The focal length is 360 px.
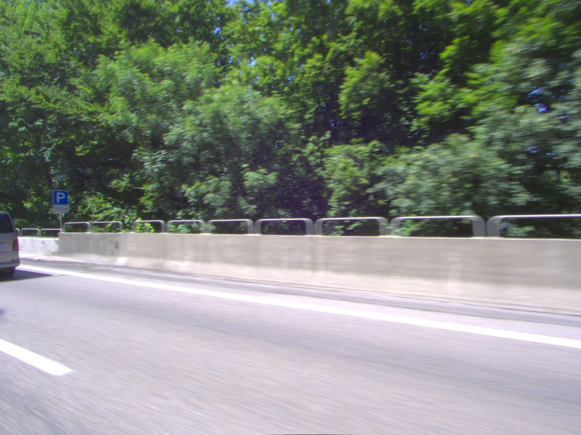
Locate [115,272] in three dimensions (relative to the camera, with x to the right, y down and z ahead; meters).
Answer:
(-5.60, 1.71, 11.70)

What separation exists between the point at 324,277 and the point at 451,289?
2802mm

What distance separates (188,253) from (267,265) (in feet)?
10.0

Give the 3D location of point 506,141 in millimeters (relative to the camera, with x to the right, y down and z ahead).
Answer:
(6409, -2177, 10297)

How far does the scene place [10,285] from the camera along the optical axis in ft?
31.2

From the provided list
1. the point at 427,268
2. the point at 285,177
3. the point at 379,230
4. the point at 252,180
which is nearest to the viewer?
the point at 427,268

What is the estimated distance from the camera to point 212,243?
10.5m

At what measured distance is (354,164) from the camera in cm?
1763

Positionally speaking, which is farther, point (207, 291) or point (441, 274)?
point (207, 291)

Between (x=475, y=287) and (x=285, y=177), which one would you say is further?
(x=285, y=177)

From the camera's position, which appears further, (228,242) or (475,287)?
(228,242)

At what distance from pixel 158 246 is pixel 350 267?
6904 mm

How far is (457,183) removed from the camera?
10141 mm

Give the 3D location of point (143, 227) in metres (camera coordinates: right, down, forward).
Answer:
(-7.91, 0.53, 19.71)

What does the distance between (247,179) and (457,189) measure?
31.7 feet

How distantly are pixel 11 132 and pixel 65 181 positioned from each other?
586 centimetres

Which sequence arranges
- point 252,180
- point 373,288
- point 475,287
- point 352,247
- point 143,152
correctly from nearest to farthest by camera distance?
point 475,287
point 373,288
point 352,247
point 252,180
point 143,152

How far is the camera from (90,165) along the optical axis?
24285 mm

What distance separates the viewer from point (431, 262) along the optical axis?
6.94 m

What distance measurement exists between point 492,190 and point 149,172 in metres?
15.5

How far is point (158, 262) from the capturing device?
11.8m

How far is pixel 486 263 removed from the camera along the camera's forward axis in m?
6.42

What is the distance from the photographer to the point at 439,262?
22.6ft
